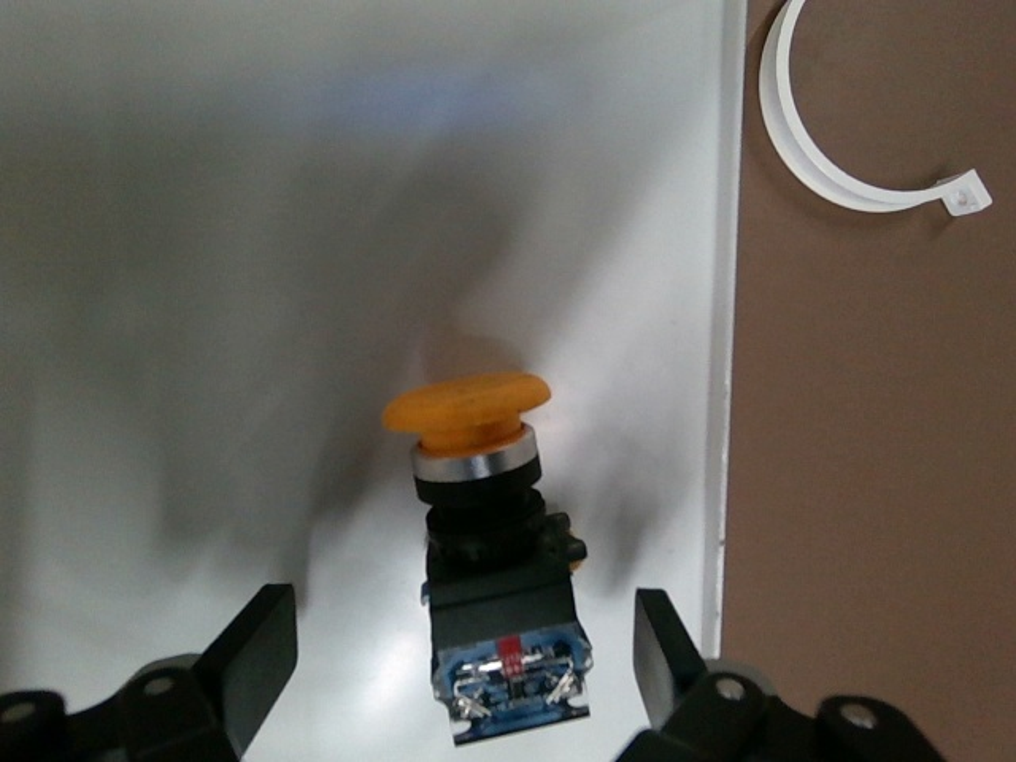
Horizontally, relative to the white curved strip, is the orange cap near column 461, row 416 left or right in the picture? left
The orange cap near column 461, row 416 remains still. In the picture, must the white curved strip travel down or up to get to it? down
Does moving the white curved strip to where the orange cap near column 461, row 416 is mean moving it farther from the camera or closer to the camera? closer
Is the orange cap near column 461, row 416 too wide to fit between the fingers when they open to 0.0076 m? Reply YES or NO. YES
